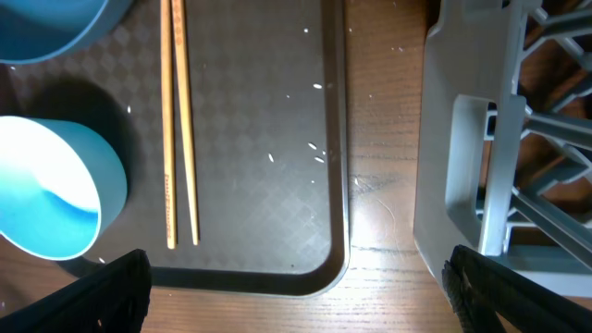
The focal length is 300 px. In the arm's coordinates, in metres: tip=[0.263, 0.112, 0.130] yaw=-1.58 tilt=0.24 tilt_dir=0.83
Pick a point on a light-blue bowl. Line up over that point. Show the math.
Light-blue bowl: pixel (48, 27)
Where the gripper would land: (327, 163)
Error right in the picture ≈ -0.218 m
Error up in the picture ≈ 0.099 m
Picture right, in the arm's axes = (cos(yaw), sin(yaw)) = (cos(-1.58), sin(-1.58)) = (-0.009, -1.000)
Picture up, in the arm's axes = (-sin(yaw), cos(yaw)) = (1.000, -0.009)
Move = error right × picture right + error up × picture up = -0.218 × (-0.009, -1.000) + 0.099 × (1.000, -0.009) = (0.101, 0.217) m
Goal = tip + move = (0.263, 0.112) + (0.101, 0.217) = (0.364, 0.329) m
Distance to move = √(0.101² + 0.217²) = 0.239 m
Lined up already (within 0.02 m)? 0.239 ≥ 0.02, so no
